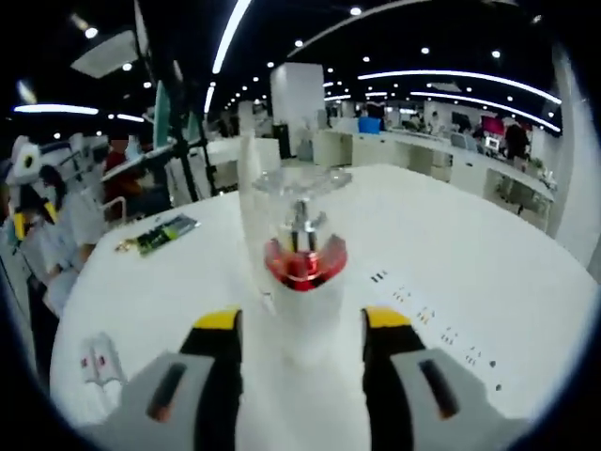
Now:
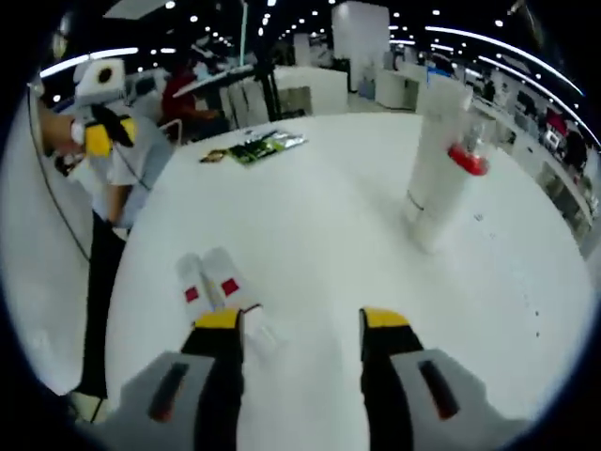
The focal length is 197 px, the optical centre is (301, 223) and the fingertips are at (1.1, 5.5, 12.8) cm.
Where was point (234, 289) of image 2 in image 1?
[104, 363]
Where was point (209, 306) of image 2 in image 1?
[94, 373]
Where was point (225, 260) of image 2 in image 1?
[104, 341]
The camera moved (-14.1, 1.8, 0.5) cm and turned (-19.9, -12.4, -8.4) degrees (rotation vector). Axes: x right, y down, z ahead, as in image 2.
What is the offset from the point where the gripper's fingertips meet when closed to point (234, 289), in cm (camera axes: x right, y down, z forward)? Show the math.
Same point in image 1: (104, 363)
Lens distortion: too large to triangulate
Estimated depth ≈ 16.1 cm
Right of the camera ≈ -6.0 cm
Down from the camera ≈ 5.9 cm
From the fingertips = (right, down, depth) - fingertips = (-6.0, 5.9, 16.1) - (1.1, 5.5, 12.8) = (-7.1, 0.4, 3.3) cm
Between the fingers? no
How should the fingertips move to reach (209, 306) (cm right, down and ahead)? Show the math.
Same point in image 1: (94, 373)
Lens distortion: too large to triangulate
Estimated depth ≈ 15.2 cm
Right of the camera ≈ -8.3 cm
Down from the camera ≈ 7.5 cm
From the fingertips = (right, down, depth) - fingertips = (-8.3, 7.5, 15.2) - (1.1, 5.5, 12.8) = (-9.4, 2.0, 2.4) cm
Between the fingers? no
